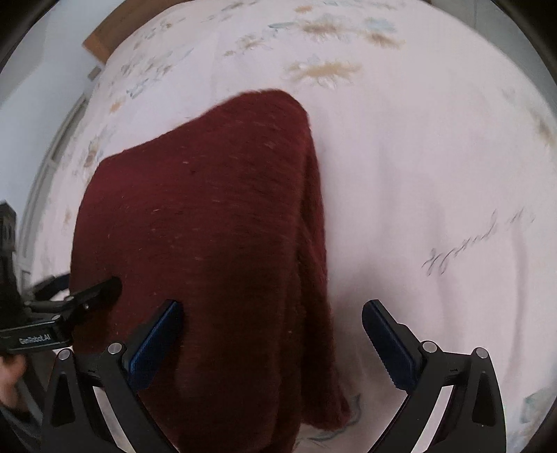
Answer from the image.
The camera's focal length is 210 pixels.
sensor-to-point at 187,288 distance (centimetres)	11.1
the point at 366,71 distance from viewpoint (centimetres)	15.9
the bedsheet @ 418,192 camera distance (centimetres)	12.2
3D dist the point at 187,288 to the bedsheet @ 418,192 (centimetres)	15.9
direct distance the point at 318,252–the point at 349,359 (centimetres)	7.1
